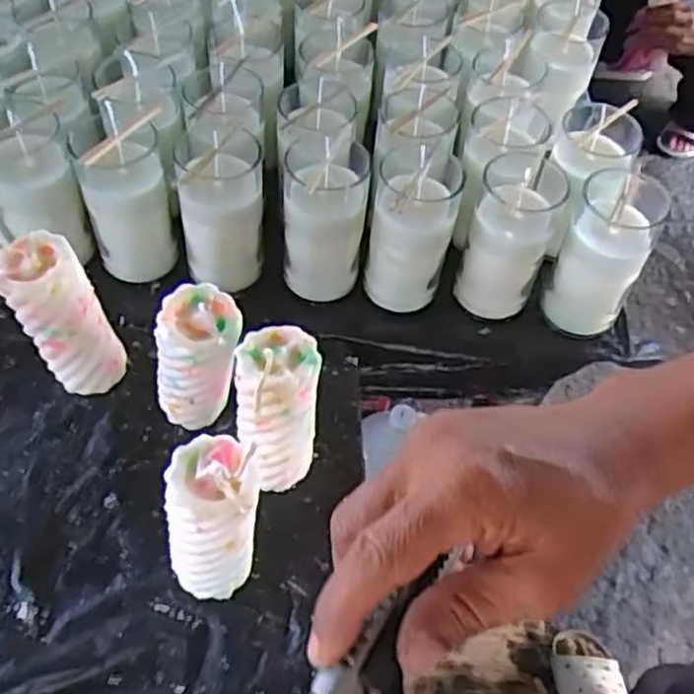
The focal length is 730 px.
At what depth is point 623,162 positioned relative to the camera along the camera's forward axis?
0.588m

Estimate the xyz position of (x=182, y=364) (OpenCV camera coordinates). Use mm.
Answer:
(-107, 11, 479)

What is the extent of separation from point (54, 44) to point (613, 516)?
2.021ft

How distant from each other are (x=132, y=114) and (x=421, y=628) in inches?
19.41

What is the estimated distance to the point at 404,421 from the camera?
109.7cm

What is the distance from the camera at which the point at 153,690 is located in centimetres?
46.6

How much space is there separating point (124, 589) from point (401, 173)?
0.380 metres

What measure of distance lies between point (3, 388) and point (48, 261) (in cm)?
14.5

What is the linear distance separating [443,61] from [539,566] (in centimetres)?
52.8

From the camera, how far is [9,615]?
19.21 inches

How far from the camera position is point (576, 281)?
600 millimetres

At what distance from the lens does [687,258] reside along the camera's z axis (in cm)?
170.2

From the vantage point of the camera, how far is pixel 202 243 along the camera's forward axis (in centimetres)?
59.8

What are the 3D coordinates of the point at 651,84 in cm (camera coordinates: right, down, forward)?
(82.9, -71.6, 199.8)

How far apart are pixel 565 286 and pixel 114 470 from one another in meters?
0.387

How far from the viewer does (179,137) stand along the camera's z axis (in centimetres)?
60.6

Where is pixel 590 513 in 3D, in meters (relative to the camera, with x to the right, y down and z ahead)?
(0.085, 0.058, 0.257)

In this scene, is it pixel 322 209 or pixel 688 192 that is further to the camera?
pixel 688 192

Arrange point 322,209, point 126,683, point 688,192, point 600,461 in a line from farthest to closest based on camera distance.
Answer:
point 688,192, point 322,209, point 126,683, point 600,461

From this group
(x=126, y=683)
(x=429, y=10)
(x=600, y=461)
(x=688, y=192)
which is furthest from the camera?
(x=688, y=192)

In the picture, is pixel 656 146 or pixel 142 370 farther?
pixel 656 146

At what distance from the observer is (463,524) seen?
248 millimetres

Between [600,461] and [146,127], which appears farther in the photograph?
[146,127]
